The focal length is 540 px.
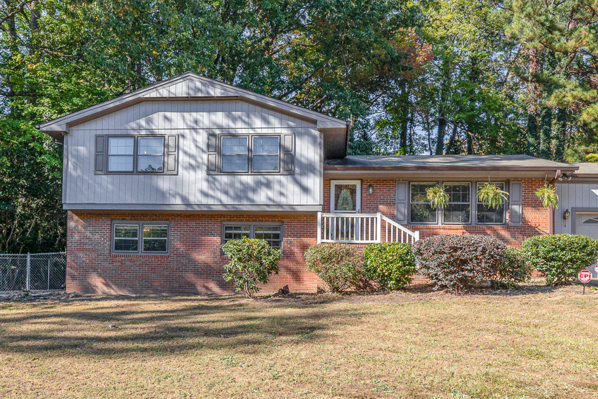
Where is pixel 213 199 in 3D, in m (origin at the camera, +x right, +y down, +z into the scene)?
(-2.39, 0.00, 14.89)

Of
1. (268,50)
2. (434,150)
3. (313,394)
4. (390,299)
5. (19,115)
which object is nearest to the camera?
(313,394)

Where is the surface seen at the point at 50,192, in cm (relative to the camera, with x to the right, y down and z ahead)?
(-945, -27, 2008)

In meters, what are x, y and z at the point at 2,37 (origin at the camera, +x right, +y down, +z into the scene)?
(-13.72, -7.46, 24.36)

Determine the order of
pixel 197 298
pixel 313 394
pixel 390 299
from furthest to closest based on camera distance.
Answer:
pixel 197 298 → pixel 390 299 → pixel 313 394

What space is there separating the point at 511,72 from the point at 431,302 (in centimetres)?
2026

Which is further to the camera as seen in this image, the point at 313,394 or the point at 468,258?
the point at 468,258

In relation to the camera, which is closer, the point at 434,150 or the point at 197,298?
the point at 197,298

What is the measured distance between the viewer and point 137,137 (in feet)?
49.6

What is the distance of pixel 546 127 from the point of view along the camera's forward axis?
2652 centimetres

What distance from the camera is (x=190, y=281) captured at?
15.1m

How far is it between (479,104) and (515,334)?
21795mm

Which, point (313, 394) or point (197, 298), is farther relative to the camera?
point (197, 298)

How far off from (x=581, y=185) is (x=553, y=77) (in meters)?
12.2

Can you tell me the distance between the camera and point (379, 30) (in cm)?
2418

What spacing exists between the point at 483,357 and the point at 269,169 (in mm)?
8866

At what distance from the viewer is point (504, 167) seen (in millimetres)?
14958

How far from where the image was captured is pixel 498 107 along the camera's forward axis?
27.6 meters

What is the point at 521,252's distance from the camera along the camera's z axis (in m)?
12.4

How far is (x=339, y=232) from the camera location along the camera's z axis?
14528 millimetres

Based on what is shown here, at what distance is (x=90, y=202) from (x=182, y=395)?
34.9 feet

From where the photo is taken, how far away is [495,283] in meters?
12.3

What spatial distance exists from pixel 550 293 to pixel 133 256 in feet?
35.4
